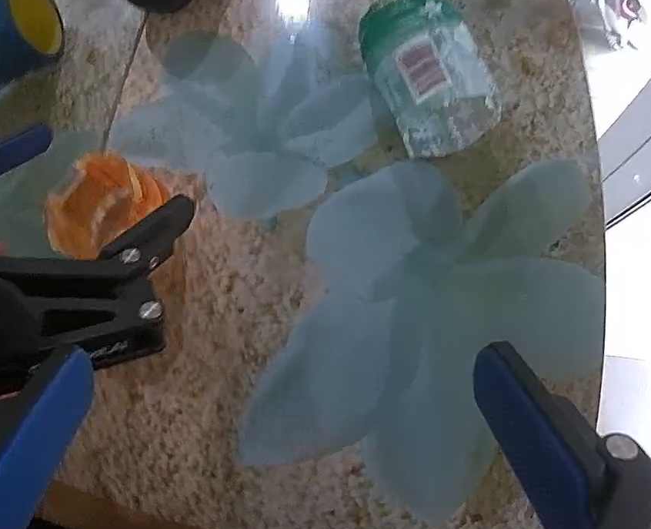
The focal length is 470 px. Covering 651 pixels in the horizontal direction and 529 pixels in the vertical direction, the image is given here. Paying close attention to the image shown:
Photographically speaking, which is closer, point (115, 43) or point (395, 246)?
point (395, 246)

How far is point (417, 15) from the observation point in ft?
0.712

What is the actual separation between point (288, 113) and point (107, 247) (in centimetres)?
16.1

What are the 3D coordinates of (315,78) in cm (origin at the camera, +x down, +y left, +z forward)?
(-11.7, 0.5, 28.4)

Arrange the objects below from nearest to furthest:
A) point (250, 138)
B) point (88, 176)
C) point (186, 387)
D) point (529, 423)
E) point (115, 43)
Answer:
1. point (529, 423)
2. point (88, 176)
3. point (186, 387)
4. point (250, 138)
5. point (115, 43)

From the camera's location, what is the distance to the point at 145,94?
29.2 centimetres

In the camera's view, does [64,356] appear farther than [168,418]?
No

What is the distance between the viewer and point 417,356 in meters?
0.246

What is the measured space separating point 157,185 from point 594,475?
24.0 centimetres

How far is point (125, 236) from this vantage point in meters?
0.164

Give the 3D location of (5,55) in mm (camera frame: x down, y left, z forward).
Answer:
(-150, 237, 265)

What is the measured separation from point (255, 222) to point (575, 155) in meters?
0.202

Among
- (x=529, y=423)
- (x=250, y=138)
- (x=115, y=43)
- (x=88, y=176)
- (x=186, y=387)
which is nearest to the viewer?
(x=529, y=423)

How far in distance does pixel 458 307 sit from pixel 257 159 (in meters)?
0.144

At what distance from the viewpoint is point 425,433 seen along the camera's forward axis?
237 millimetres

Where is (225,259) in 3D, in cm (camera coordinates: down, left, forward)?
(-0.2, 5.7, 26.4)

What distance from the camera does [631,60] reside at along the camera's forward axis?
1.039 meters

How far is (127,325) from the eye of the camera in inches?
5.57

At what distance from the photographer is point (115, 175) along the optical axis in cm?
23.5

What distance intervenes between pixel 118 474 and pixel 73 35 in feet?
1.083

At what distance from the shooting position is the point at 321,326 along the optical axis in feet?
0.831

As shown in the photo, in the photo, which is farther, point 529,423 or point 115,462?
point 115,462

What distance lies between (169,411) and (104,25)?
0.959 ft
